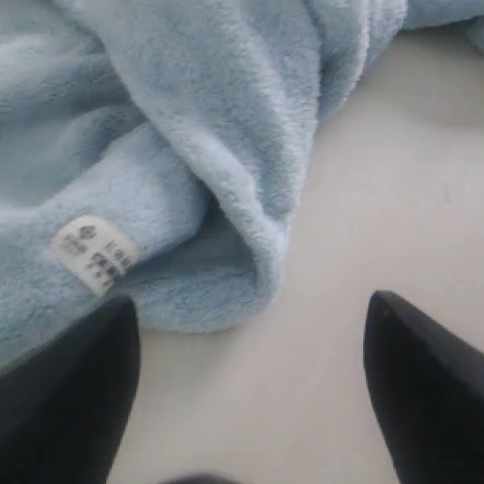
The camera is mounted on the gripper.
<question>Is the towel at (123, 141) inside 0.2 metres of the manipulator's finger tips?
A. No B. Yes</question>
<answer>B</answer>
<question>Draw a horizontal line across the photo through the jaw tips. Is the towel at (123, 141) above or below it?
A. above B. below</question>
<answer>A</answer>
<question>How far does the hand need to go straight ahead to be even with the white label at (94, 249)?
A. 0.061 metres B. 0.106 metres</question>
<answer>A</answer>
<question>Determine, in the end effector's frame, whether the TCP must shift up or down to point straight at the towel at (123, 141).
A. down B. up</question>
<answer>B</answer>
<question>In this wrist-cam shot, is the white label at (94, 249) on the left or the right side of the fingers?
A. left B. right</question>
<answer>A</answer>
